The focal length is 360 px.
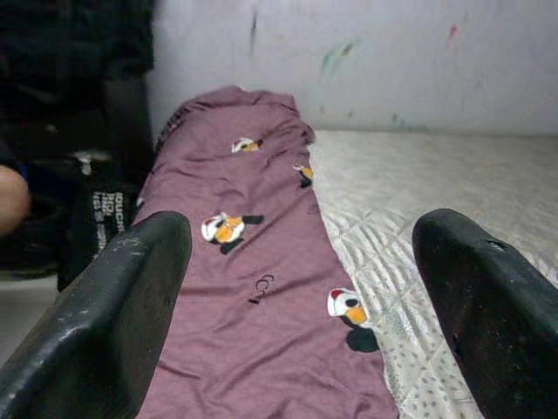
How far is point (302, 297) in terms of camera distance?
0.58m

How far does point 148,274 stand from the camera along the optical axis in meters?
0.07

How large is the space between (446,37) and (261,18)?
2.188ft

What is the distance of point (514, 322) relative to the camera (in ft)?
0.20

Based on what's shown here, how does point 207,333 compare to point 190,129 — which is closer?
point 207,333

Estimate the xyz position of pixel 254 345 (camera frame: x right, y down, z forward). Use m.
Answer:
(-0.038, 0.191, 0.500)

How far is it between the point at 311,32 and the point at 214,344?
1097 mm

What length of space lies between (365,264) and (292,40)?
88.6cm

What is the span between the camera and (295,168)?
958mm

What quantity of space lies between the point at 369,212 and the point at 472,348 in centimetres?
80.8

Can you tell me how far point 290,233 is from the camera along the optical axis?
28.78 inches

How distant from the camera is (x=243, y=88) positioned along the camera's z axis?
1.29m

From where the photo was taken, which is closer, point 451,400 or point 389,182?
point 451,400

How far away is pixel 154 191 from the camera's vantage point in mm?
871

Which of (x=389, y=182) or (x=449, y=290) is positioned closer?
(x=449, y=290)

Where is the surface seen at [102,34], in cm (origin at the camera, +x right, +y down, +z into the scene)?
(-42.5, -41.6, 84.4)

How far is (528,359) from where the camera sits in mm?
58

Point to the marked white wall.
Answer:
(365, 62)
